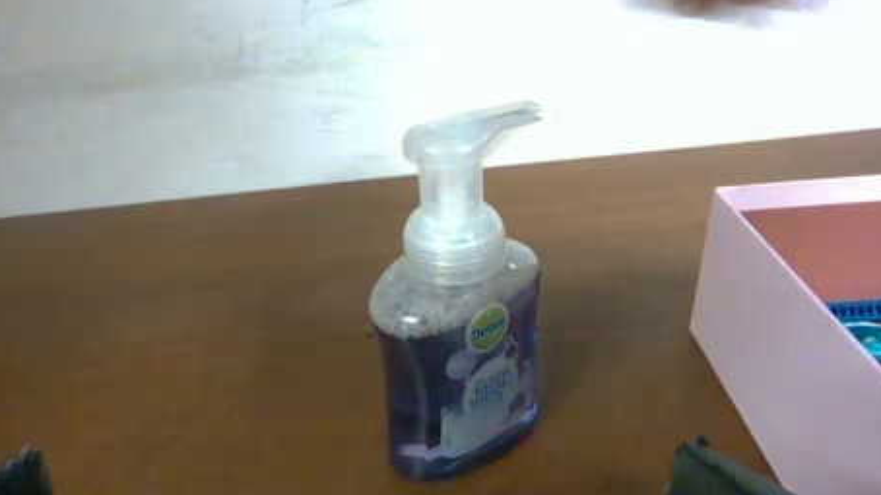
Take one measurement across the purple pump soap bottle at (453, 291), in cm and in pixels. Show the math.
Physical span ≈ 7.2 cm
Endpoints: (371, 291), (538, 291)
Span in pixels = 538 - 371 = 167 px
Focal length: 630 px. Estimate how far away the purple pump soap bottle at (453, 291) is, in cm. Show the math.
Depth = focal length × physical span / span in pixels = 630 × 7.2 / 167 = 27.2 cm
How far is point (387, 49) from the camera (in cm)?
57.2
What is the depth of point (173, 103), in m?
0.607
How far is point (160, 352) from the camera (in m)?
0.425
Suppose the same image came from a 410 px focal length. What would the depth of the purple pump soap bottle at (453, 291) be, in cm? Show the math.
Depth = focal length × physical span / span in pixels = 410 × 7.2 / 167 = 17.7 cm
